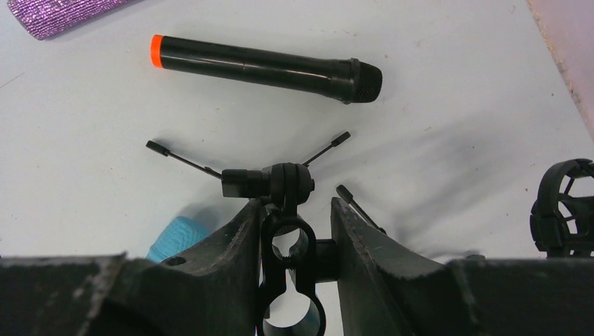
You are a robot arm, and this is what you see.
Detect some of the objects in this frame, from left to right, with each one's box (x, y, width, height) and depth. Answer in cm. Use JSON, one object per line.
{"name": "black tripod", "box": [146, 132, 204, 203], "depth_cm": 12.3}
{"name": "black microphone", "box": [151, 35, 231, 69], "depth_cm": 31.7}

